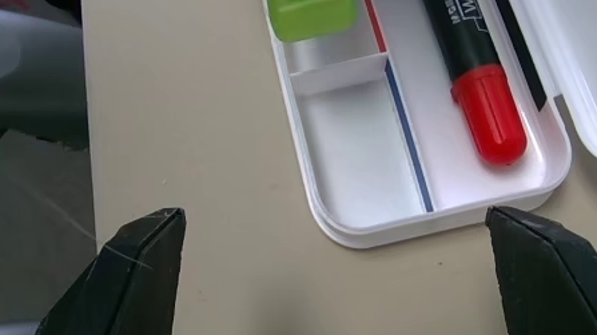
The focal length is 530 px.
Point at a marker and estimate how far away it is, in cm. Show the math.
Pixel: (482, 96)
Edges: (433, 27), (480, 11)
Size in the image = sqrt((480 - 433)^2 + (27 - 11)^2) = 50 px
Real size ≈ 1.7 cm
Depth = focal length * real size / size in the image = 530 * 1.7 / 50 = 18.0 cm
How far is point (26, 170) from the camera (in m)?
1.086
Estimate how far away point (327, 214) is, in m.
0.178
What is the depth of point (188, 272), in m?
0.180
